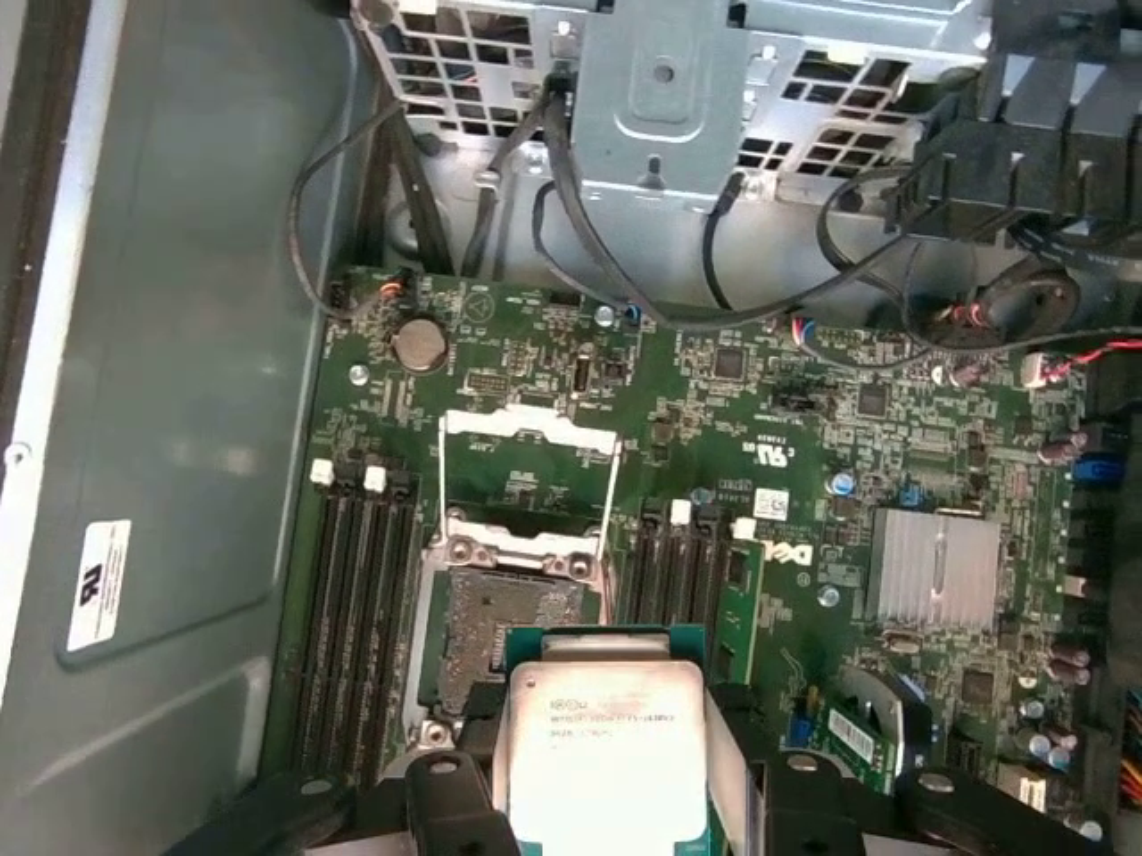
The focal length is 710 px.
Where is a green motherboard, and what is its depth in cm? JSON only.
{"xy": [775, 489], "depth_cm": 27.8}
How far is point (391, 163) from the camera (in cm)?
30.3
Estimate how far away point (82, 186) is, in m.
0.136
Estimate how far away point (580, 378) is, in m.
0.267
